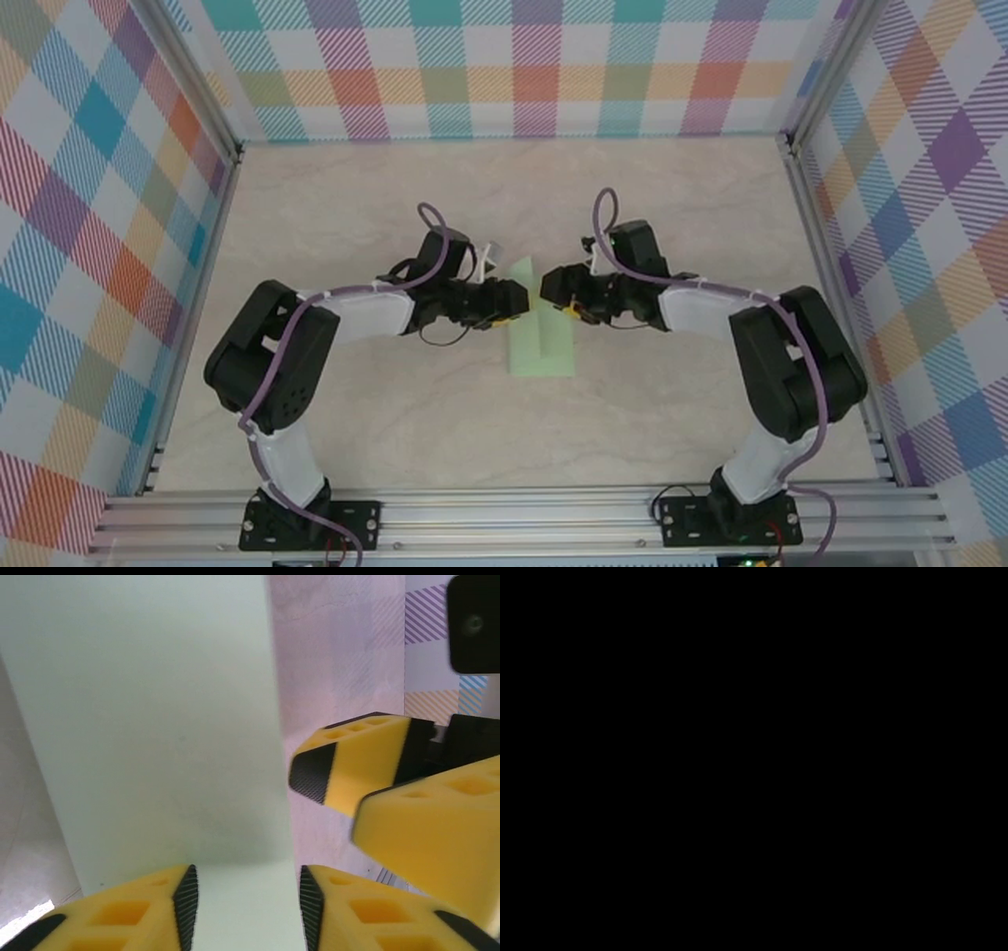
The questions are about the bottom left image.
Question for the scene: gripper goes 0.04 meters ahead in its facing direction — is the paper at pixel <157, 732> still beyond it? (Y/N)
N
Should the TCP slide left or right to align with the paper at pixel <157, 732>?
left
